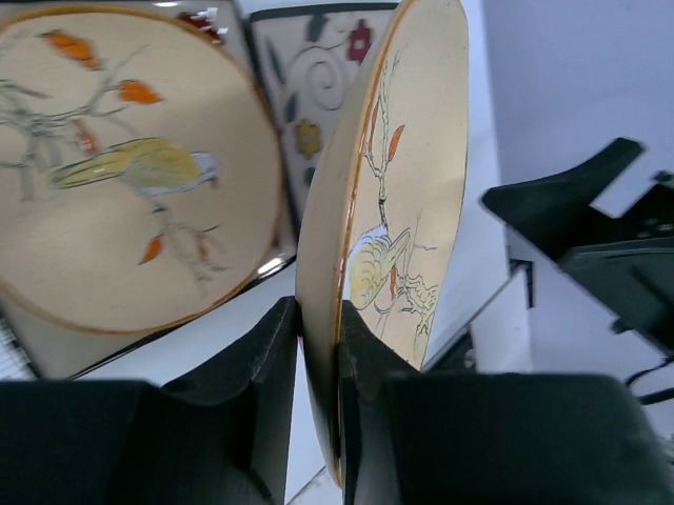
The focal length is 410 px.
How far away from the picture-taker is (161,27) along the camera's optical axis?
0.811 feet

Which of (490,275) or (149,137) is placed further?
(490,275)

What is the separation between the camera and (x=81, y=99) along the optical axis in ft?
0.77

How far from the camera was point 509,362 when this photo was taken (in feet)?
2.42

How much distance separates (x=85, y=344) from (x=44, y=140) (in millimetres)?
123

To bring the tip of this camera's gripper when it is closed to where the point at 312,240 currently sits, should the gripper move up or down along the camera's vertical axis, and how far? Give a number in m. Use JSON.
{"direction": "up", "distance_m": 0.023}

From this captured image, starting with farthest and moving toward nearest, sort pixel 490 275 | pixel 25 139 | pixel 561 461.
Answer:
1. pixel 490 275
2. pixel 25 139
3. pixel 561 461

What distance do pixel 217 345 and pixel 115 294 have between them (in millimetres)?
106

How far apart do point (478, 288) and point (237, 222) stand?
1.434 feet

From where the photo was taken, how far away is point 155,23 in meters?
0.24

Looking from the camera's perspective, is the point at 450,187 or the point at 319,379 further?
the point at 450,187

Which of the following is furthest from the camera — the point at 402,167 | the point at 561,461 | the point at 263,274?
the point at 263,274

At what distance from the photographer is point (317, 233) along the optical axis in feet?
0.40

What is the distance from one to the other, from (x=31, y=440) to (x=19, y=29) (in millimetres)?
253

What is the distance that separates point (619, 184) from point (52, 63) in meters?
0.65

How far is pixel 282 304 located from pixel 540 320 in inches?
29.43

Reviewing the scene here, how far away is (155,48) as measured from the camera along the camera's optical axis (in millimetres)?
251

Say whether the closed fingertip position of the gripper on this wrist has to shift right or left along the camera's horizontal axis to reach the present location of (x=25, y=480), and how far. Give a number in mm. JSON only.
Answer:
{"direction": "left", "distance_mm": 16}

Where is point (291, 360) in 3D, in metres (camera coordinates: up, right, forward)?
(-0.030, -0.012, 0.121)

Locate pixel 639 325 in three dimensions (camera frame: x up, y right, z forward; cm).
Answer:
(-3.7, 17.1, 22.7)

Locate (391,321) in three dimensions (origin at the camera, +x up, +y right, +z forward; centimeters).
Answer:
(-3.1, 2.9, 20.6)

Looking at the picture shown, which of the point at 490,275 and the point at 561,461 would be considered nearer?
the point at 561,461

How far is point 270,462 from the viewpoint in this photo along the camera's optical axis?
0.270ft

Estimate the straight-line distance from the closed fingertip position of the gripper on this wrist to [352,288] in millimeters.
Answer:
20

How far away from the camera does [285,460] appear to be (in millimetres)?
111

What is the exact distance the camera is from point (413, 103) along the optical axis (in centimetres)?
17.2

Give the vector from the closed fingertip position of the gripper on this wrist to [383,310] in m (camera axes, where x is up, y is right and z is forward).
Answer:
(-0.008, 0.030, 0.047)
